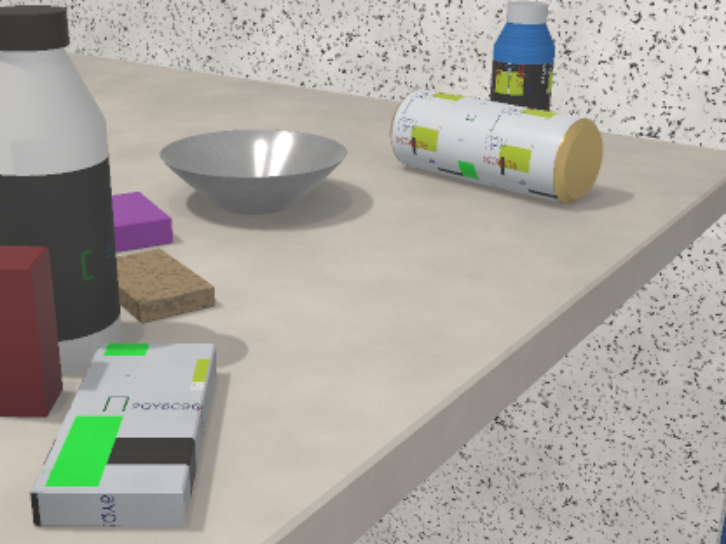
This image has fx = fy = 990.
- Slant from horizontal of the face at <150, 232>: 90°
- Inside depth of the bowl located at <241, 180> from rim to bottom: 30 mm
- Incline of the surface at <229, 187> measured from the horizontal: 47°
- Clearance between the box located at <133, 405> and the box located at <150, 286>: 46 mm
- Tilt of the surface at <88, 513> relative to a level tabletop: 90°
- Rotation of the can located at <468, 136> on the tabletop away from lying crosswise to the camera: 42°
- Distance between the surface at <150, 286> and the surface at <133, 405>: 116 mm
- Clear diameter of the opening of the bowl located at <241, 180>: 111 mm
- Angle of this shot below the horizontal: 22°
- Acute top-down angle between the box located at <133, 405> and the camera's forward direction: 3°
